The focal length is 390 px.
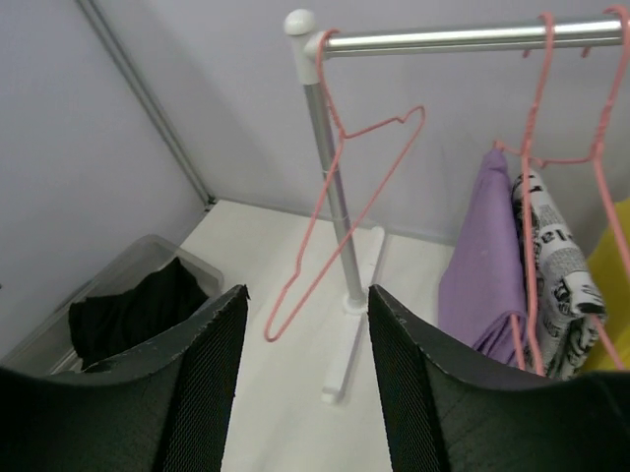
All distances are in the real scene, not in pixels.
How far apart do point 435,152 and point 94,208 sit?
0.724 meters

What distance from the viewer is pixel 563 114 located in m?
0.509

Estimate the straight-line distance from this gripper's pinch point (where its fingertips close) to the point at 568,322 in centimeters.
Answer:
31.0

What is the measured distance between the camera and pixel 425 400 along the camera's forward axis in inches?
3.17

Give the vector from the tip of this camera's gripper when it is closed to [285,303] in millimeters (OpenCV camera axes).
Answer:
(-54, 108, 622)

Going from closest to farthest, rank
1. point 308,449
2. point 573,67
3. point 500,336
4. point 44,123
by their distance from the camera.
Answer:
1. point 500,336
2. point 573,67
3. point 308,449
4. point 44,123

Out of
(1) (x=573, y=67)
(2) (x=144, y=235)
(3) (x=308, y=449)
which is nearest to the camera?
(1) (x=573, y=67)

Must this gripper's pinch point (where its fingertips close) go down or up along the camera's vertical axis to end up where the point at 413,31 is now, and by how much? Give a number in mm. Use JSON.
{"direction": "up", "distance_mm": 190}

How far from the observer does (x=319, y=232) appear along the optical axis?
879 mm

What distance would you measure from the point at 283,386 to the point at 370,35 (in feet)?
1.793

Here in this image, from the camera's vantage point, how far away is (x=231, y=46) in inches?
26.66

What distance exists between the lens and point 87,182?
32.32 inches

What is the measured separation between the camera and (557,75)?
479mm

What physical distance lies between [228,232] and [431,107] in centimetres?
57.1

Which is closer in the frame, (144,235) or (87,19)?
(87,19)

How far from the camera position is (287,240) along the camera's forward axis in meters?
0.889

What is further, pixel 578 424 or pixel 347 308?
pixel 347 308

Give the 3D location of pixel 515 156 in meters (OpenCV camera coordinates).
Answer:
(0.304, -0.125, 0.581)

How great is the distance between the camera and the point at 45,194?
757mm

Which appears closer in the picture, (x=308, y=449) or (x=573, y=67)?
(x=573, y=67)

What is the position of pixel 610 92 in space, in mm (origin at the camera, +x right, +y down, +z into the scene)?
(332, -165, 428)

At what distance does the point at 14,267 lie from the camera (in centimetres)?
73.6

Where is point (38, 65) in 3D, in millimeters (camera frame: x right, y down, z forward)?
(-509, -321, 703)

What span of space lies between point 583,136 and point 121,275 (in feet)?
2.950

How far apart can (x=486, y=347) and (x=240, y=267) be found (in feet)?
1.975

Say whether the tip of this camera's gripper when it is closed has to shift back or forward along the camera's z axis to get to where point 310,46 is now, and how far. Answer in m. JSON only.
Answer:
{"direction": "forward", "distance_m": 0.194}

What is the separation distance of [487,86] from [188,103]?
61.6 cm
